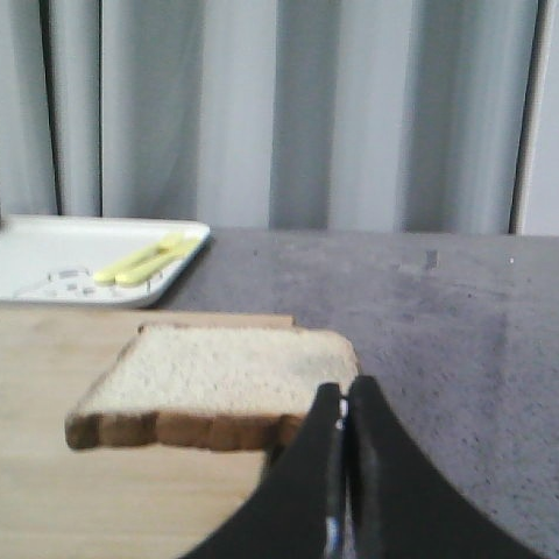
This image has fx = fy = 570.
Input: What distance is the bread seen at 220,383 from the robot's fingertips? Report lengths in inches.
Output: 7.8 in.
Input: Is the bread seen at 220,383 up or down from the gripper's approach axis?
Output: Down.
